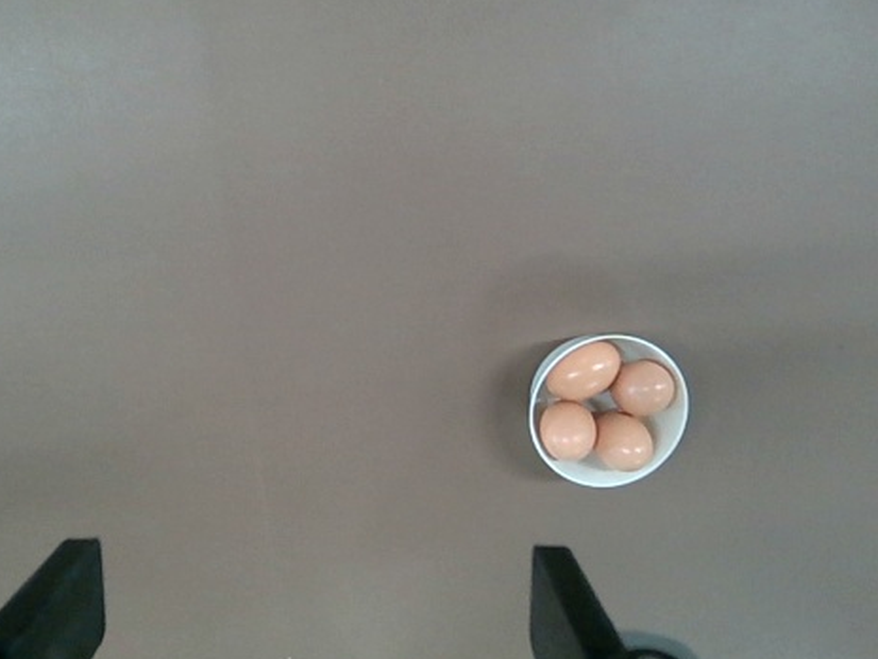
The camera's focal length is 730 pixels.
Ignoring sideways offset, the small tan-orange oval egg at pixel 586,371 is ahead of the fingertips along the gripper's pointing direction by 370 millimetres.
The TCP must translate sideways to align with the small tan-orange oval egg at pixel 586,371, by 173 millimetres right.
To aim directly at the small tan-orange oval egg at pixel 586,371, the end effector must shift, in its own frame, down.
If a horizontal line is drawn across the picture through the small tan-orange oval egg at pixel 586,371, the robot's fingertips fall below it.
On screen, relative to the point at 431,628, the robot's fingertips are higher.
